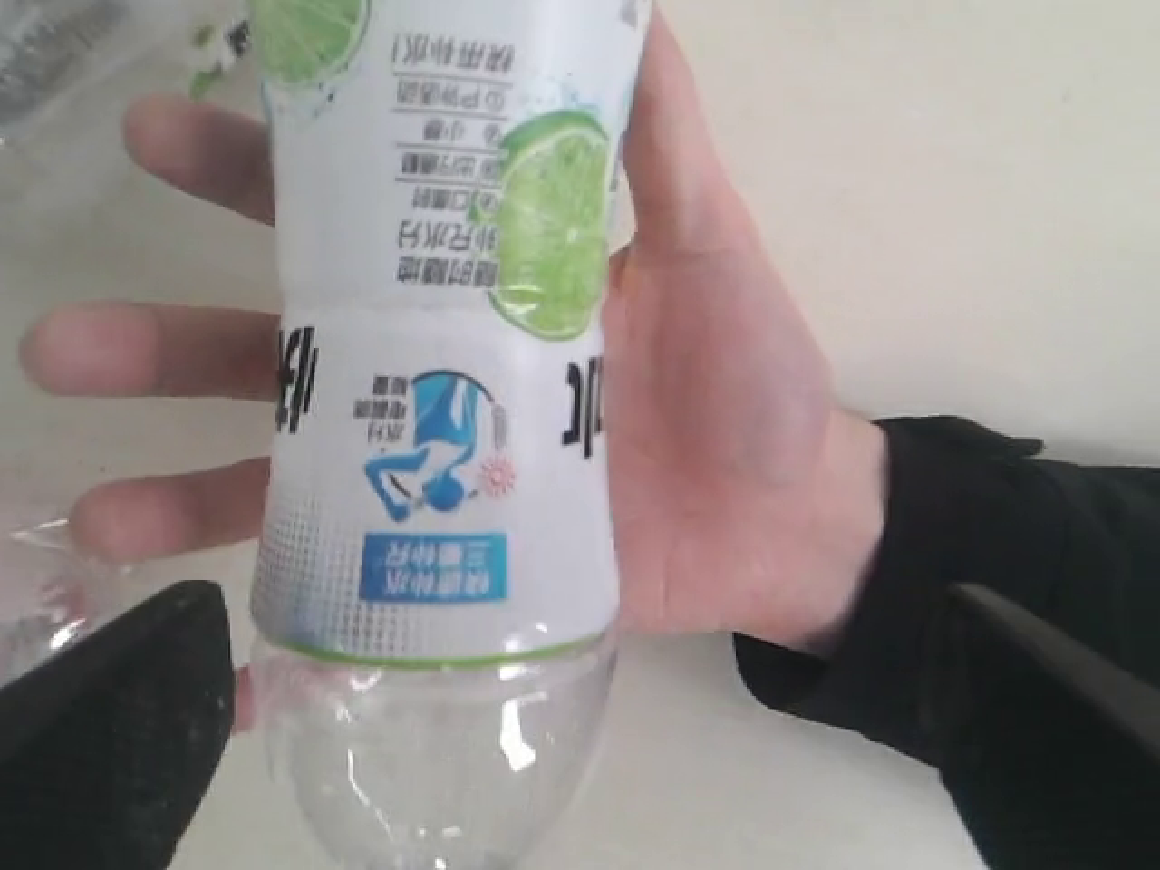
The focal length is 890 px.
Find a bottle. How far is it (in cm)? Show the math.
Pixel: (437, 597)
Opposite edges: (276, 435), (602, 435)
Size in the image = 602 - 276 = 326 px
Physical size ≈ 4.4 cm
Depth = focal length · physical size / size in the image = 890 · 4.4 / 326 = 12.0 cm
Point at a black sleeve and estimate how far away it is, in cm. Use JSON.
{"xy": [997, 526], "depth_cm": 21.0}
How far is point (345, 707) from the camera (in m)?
0.114
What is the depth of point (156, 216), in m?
0.259
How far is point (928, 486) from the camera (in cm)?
20.8
